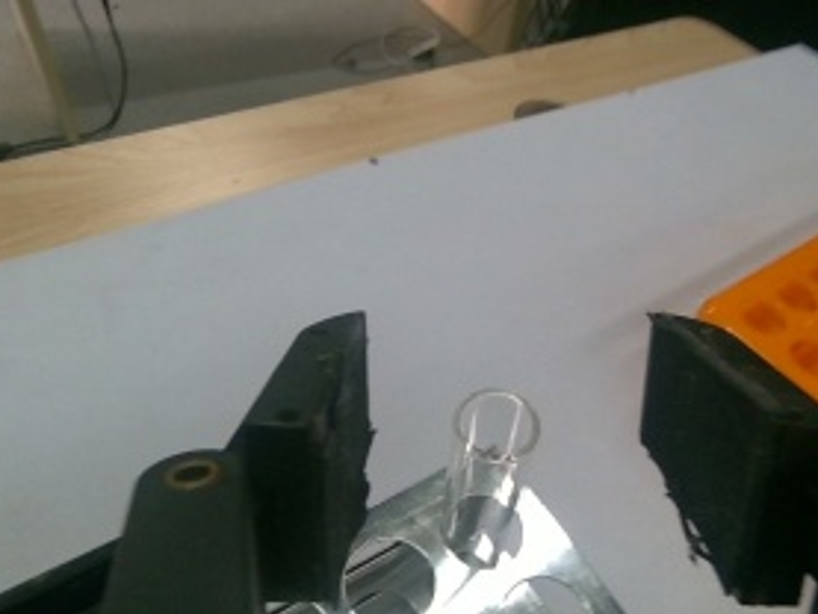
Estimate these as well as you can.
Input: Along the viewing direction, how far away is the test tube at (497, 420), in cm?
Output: Looks like 11.3 cm.
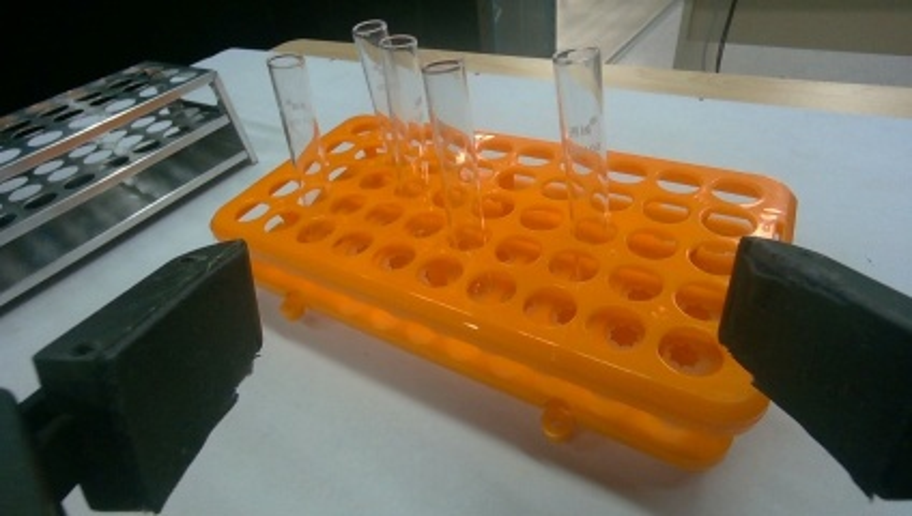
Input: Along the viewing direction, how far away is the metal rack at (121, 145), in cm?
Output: Looks like 31.6 cm.
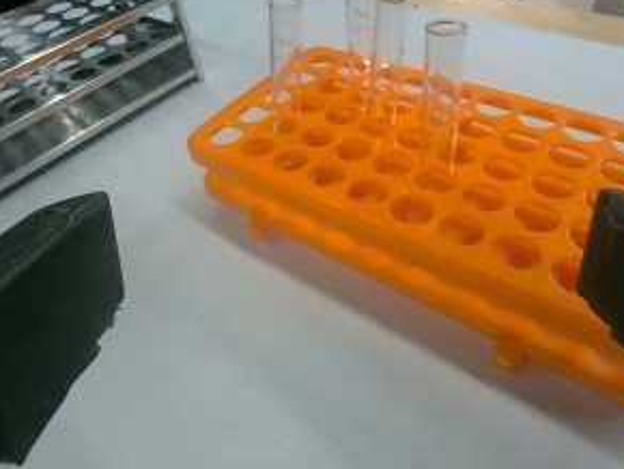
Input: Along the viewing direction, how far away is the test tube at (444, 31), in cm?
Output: Looks like 17.0 cm.
